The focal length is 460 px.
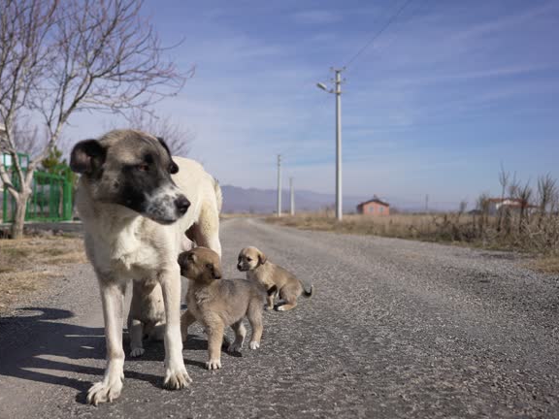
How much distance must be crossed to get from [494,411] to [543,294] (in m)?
4.02

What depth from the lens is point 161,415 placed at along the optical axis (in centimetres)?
250

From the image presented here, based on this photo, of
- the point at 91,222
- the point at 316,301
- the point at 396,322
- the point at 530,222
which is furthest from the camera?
the point at 530,222

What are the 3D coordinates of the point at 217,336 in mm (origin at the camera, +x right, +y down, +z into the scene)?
(-479, 981, 3511)

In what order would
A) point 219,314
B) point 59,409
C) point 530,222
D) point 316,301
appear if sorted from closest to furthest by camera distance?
point 59,409, point 219,314, point 316,301, point 530,222

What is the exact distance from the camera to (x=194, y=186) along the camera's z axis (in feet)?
14.8

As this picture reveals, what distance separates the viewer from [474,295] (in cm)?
607

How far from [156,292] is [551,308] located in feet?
13.9

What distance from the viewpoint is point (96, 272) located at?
3.10 metres

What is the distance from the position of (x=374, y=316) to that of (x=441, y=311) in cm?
81

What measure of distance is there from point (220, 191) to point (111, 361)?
9.65 feet

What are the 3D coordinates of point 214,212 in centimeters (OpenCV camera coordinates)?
(-70, 4, 486)

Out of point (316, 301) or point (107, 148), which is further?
point (316, 301)

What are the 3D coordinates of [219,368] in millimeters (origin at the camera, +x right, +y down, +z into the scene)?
(-449, 1189, 3399)

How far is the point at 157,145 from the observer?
10.3ft

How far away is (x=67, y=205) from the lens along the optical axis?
26.2 m

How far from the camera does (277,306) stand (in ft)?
19.1

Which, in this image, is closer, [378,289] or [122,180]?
[122,180]

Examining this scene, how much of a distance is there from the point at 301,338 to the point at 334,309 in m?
1.21

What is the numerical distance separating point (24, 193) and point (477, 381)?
1606 cm

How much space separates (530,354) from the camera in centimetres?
361

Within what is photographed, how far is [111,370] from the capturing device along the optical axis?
2.88m

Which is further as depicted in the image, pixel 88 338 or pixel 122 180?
pixel 88 338
